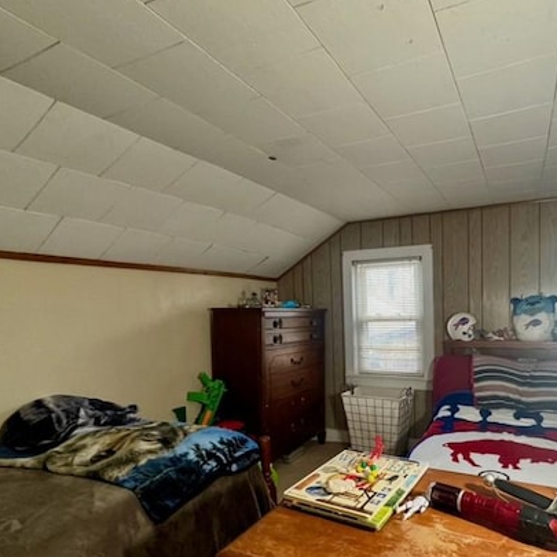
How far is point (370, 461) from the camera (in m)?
1.085
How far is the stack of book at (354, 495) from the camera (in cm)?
98.7
